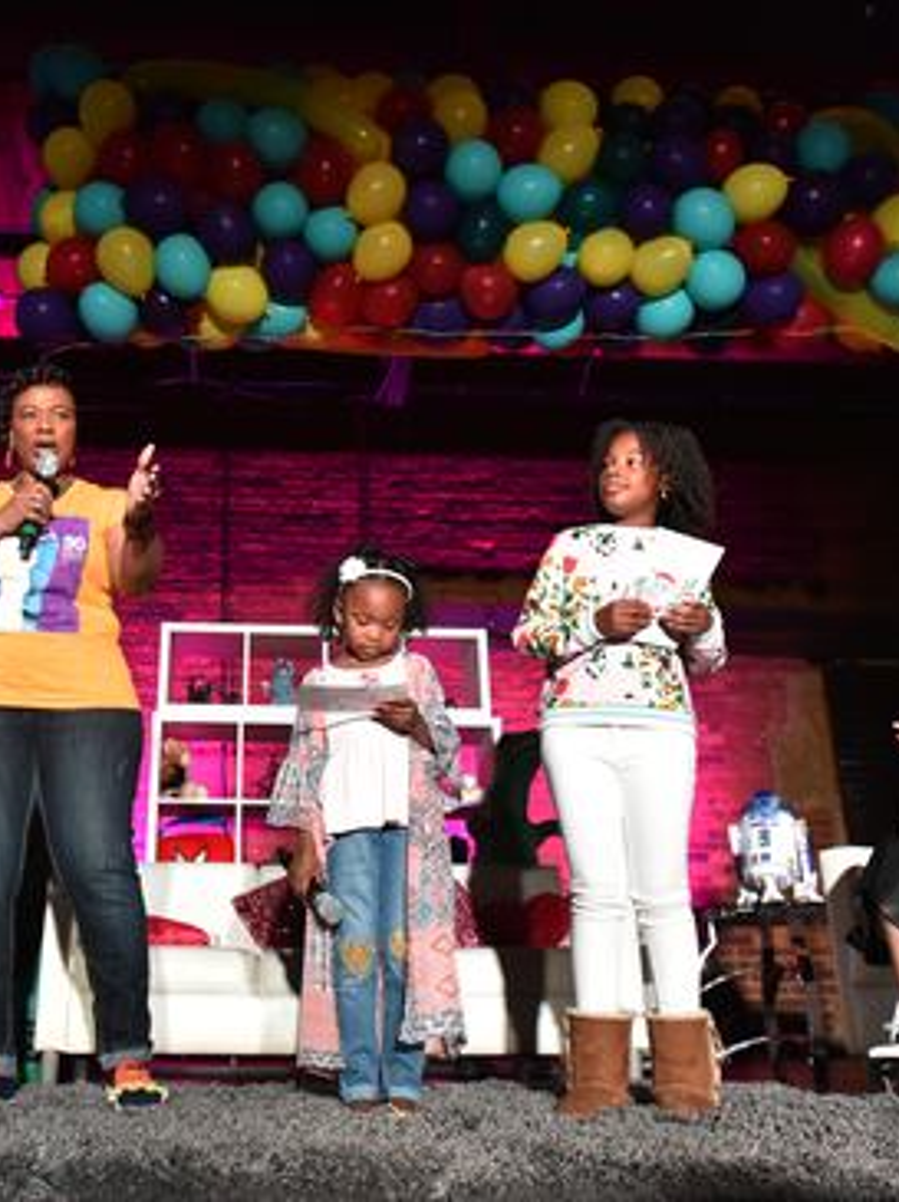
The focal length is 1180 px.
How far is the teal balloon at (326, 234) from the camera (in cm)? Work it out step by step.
Edge pixels: (301, 233), (358, 233)
Actual size ≈ 19.7 cm
Size in pixels = 358 - 301 = 57 px
Depth = focal length · actual size / size in pixels = 1180 · 19.7 / 57 = 407.8 cm
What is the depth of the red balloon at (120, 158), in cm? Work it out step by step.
Edge pixels: (123, 131), (123, 186)
Actual size ≈ 19.1 cm
Size in pixels = 186 - 131 = 55 px
Depth = focal length · actual size / size in pixels = 1180 · 19.1 / 55 = 409.8 cm
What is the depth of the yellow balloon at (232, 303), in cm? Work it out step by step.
Edge pixels: (236, 265), (236, 334)
Actual size ≈ 24.3 cm
Size in pixels = 334 - 265 = 69 px
Depth = focal length · actual size / size in pixels = 1180 · 24.3 / 69 = 415.6 cm
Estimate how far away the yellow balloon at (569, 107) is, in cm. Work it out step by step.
Edge pixels: (538, 104), (599, 104)
Actual size ≈ 21.3 cm
Size in pixels = 599 - 538 = 61 px
Depth = focal length · actual size / size in pixels = 1180 · 21.3 / 61 = 412.0 cm
